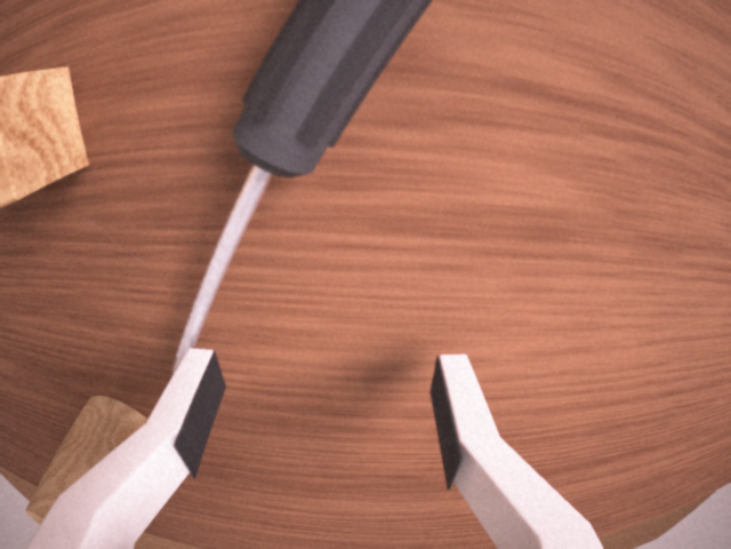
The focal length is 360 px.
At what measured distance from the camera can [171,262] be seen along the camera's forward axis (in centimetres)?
10.4

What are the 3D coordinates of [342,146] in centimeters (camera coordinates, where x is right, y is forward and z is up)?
(-0.6, 8.7, 3.2)

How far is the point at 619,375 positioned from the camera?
5.09 inches

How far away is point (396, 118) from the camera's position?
3.29 inches

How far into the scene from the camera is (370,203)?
0.095 metres

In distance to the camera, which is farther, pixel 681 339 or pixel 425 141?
pixel 681 339

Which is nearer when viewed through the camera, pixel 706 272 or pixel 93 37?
pixel 93 37

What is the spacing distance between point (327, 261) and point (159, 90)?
0.224 ft

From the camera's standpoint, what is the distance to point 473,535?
0.713ft

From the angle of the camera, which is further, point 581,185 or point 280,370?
point 280,370

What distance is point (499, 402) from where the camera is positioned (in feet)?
0.440

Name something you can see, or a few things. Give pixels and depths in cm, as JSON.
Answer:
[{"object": "block", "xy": [38, 132], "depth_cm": 6.4}, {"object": "screwdriver", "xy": [303, 109], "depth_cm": 6.3}]

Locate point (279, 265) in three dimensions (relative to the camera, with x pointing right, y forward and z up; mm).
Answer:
(-25, 105, 2)

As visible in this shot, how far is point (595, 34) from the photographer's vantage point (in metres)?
0.068

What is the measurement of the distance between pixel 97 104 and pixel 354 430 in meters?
0.151

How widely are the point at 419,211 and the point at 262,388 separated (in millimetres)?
89

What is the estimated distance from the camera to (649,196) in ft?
0.295

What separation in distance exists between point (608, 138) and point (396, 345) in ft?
0.304
